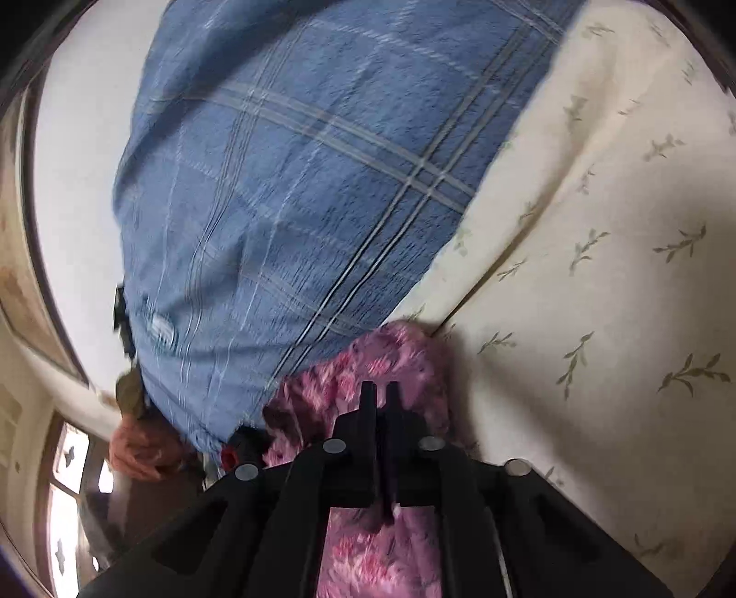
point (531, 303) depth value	122 millimetres
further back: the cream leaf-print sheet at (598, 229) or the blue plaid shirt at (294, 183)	the blue plaid shirt
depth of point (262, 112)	159 millimetres
